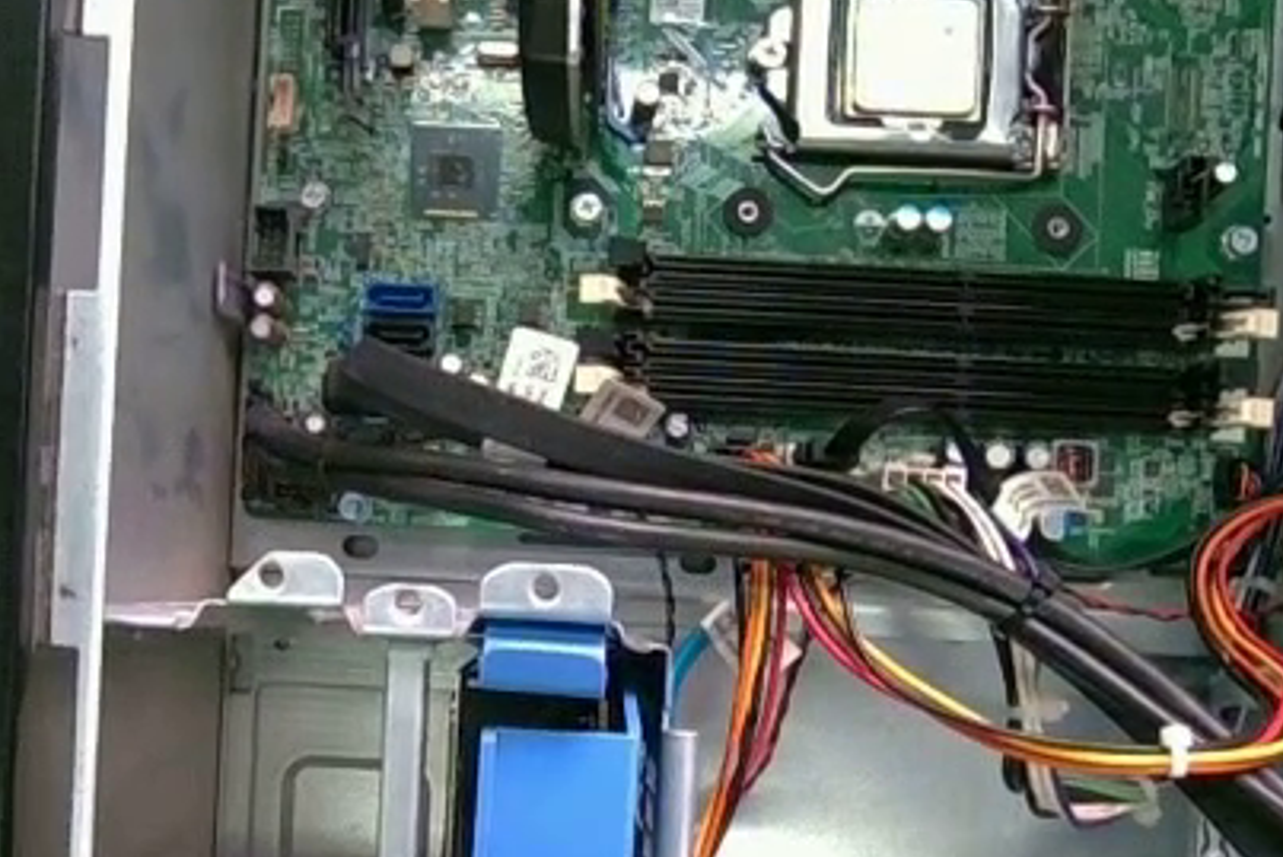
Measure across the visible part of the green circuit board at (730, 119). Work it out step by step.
Actual span: about 24.6 cm
Endpoints: (259, 119), (1271, 119)
Span in the image = 1271 - 259 = 1012 px
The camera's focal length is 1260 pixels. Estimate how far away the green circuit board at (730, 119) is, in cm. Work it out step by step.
Depth = focal length * actual span / span in the image = 1260 * 24.6 / 1012 = 30.6 cm
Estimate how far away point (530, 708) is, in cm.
16.8
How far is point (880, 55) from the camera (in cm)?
29.9
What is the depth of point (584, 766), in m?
0.166
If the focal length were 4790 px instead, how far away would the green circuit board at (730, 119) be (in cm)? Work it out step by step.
Depth = focal length * actual span / span in the image = 4790 * 24.6 / 1012 = 116.4 cm
